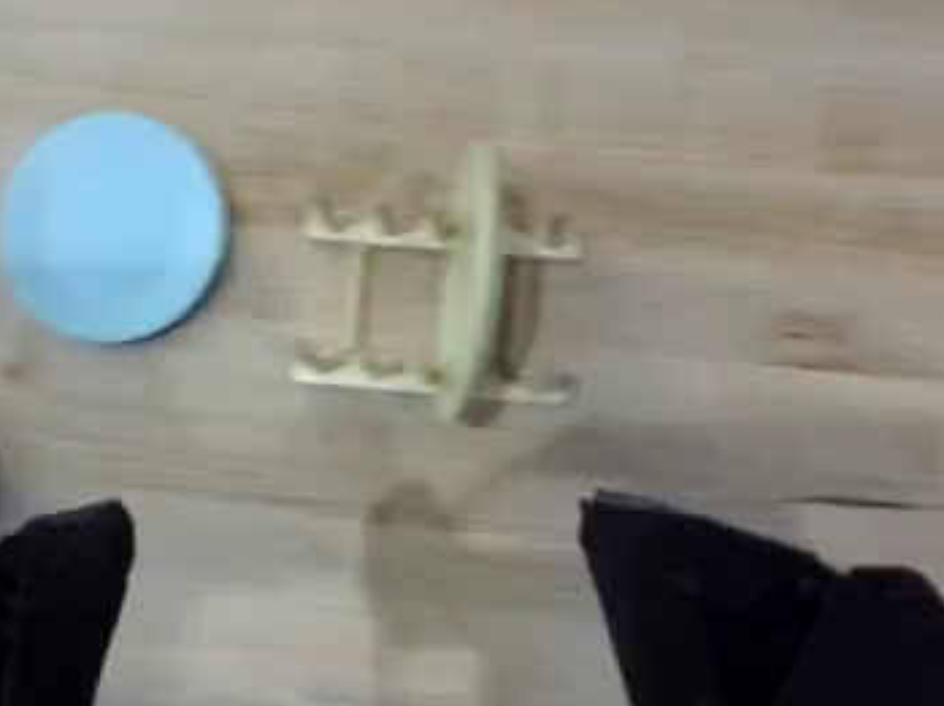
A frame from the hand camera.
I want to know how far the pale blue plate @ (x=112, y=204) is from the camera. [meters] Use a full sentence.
The pale blue plate @ (x=112, y=204) is at a depth of 0.489 meters.
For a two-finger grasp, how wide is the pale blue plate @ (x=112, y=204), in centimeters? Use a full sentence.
The real-world width of the pale blue plate @ (x=112, y=204) is close to 11.5 centimeters.
